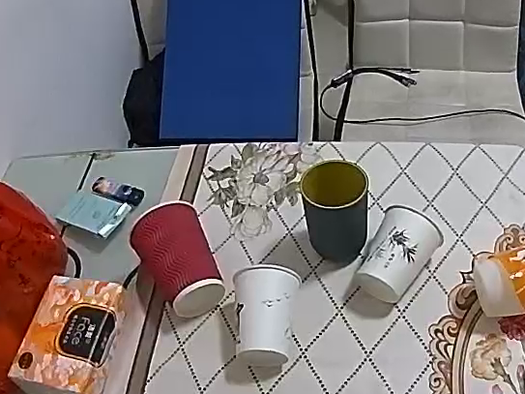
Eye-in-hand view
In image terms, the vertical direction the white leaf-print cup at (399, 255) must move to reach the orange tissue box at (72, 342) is down.
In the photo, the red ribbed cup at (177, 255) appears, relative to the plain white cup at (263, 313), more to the left.
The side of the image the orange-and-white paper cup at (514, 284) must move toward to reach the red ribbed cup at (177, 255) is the left.
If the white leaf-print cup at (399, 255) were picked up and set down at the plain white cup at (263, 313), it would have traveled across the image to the left.
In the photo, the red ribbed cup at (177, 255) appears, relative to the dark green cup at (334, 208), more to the left.
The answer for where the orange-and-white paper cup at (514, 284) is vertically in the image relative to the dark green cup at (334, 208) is down.
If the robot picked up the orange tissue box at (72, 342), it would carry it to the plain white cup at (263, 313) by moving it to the right in the frame.
